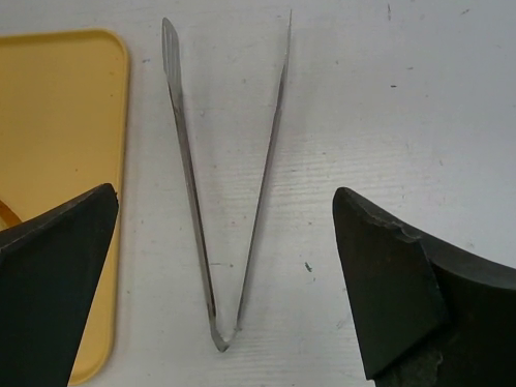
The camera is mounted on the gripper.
The yellow tray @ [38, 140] — how far ahead of the fingertips along the approach axis?
Options: 0.164 m | 0.289 m
0.164 m
Which way must you shift to be aligned with the yellow tray: left or right?
Options: right | left
left
